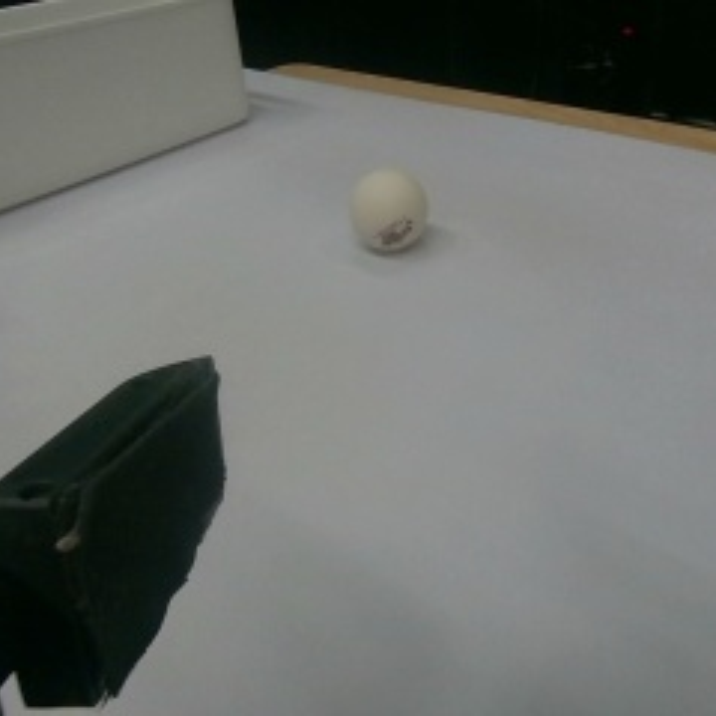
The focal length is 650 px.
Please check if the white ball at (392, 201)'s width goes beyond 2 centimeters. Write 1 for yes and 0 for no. 1
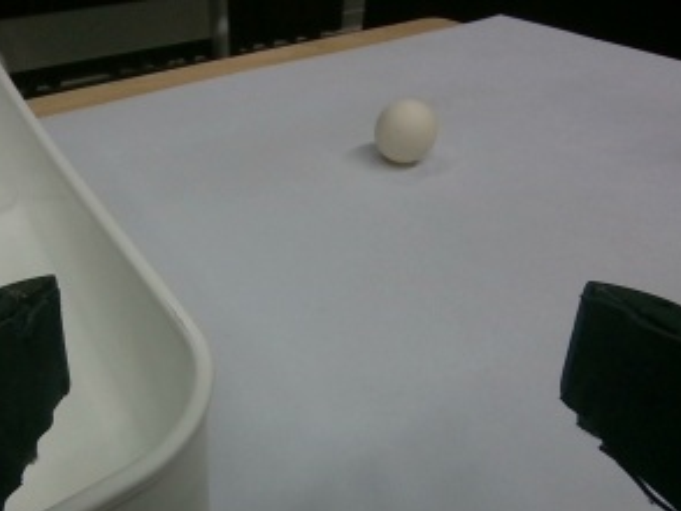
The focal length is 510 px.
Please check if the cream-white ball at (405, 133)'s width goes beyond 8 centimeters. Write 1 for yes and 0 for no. 0
